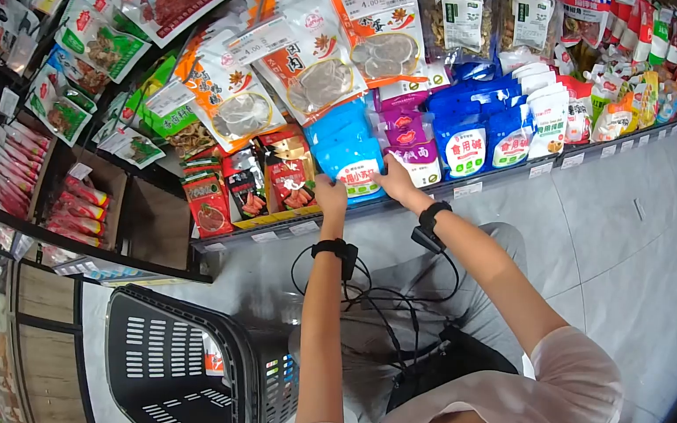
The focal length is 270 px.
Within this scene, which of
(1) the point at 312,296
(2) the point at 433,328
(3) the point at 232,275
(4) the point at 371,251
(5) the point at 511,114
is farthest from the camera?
(3) the point at 232,275

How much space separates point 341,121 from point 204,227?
0.539 meters

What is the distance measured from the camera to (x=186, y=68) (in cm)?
37.6

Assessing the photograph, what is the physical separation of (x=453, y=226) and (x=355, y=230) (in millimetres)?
420

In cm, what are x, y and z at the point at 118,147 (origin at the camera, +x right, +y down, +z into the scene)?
(-41.0, -11.8, 37.3)

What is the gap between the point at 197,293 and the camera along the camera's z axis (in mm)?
891

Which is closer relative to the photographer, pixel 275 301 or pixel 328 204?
pixel 328 204

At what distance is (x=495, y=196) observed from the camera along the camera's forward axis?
28.67 inches

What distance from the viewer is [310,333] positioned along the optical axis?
1.153 feet

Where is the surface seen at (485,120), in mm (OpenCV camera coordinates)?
(327, -193, 507)

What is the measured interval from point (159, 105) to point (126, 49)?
15.5cm

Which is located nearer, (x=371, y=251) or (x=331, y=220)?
(x=331, y=220)

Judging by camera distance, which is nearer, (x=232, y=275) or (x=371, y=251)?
(x=371, y=251)

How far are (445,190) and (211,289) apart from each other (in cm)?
84.7

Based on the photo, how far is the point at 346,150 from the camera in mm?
566

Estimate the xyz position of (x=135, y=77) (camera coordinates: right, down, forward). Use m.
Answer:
(-0.495, -0.332, 0.467)

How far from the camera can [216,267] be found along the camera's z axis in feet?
3.005

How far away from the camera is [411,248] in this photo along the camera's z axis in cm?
75.4

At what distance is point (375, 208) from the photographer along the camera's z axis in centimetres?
70.1

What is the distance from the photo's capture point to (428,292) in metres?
0.557

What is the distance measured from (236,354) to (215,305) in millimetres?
566

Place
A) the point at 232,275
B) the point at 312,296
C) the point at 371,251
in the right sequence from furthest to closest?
the point at 232,275, the point at 371,251, the point at 312,296

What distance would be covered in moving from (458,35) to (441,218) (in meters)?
0.321
